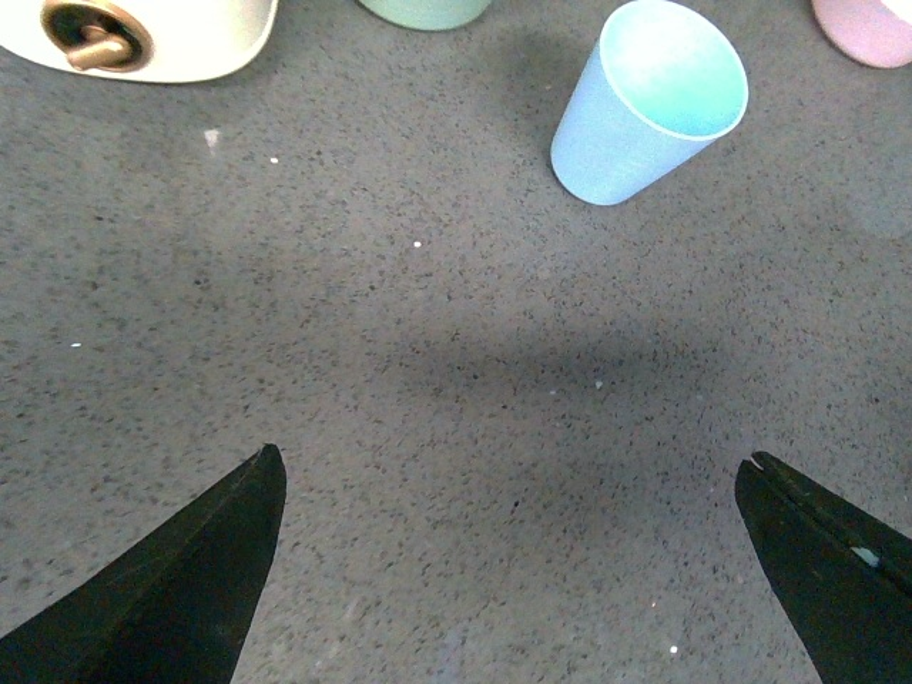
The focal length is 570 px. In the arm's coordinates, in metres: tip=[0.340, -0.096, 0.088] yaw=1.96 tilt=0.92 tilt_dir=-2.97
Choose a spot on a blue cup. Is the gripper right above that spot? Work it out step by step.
Blue cup: pixel (660, 91)
Spot straight below the gripper: (369, 525)
Gap right in the image ≈ 0.130 m
Gap up in the image ≈ 0.220 m
Image right, in the arm's axes = (cos(yaw), sin(yaw)) = (cos(1.96), sin(1.96)) = (-0.379, 0.925)
Image up, in the arm's axes = (-sin(yaw), cos(yaw)) = (-0.925, -0.379)
Move = gap right * image right + gap up * image up = 0.130 * (-0.379, 0.925) + 0.220 * (-0.925, -0.379) = (-0.253, 0.037) m
New position = tip + move = (0.340, -0.096) + (-0.253, 0.037) = (0.087, -0.059) m
Length of the move = sqrt((-0.253)^2 + 0.037^2) = 0.256 m
Lined up (within 0.02 m)? 0.256 >= 0.02, so no
